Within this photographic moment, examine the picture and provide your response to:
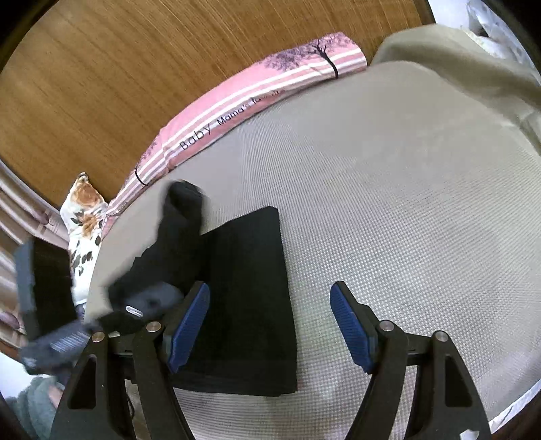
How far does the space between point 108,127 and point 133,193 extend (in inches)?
11.46

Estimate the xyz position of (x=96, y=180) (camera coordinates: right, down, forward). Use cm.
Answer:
(-77.0, -22.3, 67.6)

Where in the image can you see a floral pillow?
(85,210)

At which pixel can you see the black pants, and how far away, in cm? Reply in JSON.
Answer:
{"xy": [250, 305], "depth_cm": 19.5}

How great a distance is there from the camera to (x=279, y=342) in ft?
0.539

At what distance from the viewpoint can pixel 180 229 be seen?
0.590ft

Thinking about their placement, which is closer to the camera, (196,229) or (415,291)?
(415,291)

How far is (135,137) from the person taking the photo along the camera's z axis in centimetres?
57.2

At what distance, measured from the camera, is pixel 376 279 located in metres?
0.159

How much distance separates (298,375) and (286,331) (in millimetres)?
42

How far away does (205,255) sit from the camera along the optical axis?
25.8 centimetres

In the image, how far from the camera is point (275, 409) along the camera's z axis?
0.136m

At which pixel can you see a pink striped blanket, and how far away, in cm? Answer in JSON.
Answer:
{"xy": [243, 98], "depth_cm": 36.9}

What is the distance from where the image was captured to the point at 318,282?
7.30 inches

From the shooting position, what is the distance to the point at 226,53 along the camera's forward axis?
0.400 meters

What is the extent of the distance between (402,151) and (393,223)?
4.00 inches

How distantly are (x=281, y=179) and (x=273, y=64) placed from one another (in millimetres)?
297

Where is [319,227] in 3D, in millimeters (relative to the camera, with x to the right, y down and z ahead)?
(52, -4, 213)

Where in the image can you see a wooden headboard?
(135,68)

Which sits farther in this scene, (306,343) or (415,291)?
(306,343)

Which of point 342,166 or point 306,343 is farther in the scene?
point 342,166
